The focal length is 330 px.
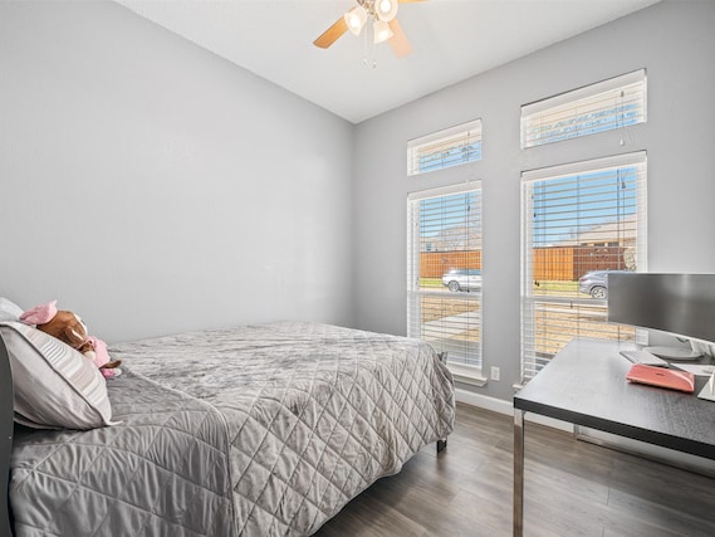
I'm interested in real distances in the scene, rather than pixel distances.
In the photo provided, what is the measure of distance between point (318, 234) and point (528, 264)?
1946mm

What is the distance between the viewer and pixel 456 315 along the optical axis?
3.07 metres

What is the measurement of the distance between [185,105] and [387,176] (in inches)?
75.4

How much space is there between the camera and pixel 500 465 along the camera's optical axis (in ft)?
6.48

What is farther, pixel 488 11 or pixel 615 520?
pixel 488 11

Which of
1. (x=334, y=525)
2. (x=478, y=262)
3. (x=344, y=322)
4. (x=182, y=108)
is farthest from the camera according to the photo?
(x=344, y=322)

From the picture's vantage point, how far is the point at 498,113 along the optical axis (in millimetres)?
2726

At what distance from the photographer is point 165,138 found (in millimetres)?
2312

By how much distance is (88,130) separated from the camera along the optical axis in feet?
6.53

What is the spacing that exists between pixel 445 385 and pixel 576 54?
2501mm

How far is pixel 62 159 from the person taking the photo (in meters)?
1.89

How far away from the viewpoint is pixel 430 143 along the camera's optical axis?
3211 mm

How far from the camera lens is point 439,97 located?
307cm

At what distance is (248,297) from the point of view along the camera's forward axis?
2.80m

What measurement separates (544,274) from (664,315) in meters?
0.87

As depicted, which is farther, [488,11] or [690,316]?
[488,11]

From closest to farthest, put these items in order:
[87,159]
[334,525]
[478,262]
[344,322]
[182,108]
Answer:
[334,525] < [87,159] < [182,108] < [478,262] < [344,322]

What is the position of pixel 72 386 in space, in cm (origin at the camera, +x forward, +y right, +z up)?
(86, -74, -31)

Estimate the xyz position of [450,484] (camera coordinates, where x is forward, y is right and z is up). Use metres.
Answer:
(1.81, 0.51, -1.18)

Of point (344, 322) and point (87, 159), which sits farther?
point (344, 322)

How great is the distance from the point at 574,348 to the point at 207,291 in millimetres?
2487

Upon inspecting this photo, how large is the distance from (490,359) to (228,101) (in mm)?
3025

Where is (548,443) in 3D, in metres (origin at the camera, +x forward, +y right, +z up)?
(2.24, 1.29, -1.18)
